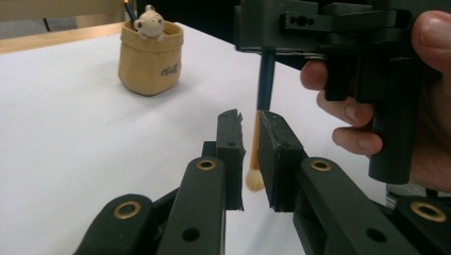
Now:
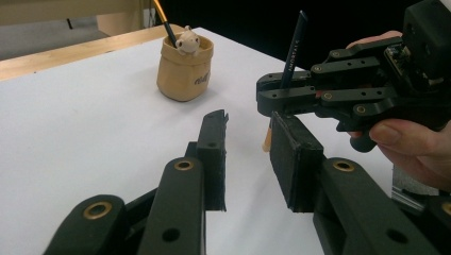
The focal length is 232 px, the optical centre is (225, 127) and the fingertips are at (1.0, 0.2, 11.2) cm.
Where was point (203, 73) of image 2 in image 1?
[172, 63]
